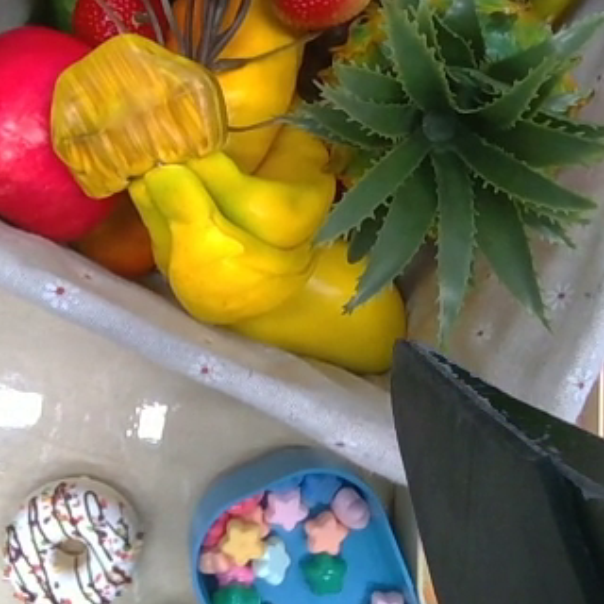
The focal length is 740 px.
- If something struck the sprinkled doughnut seen at (x=70, y=548) on its left as seen in the photo, would the sprinkled doughnut seen at (x=70, y=548) move toward the middle or the edge of the frame?
- The middle
- Suppose a robot must pull the sprinkled doughnut seen at (x=70, y=548), not push it, so it lines up with the image centre. Which side of the sprinkled doughnut seen at (x=70, y=548) should the gripper hold, right or left?
- Right
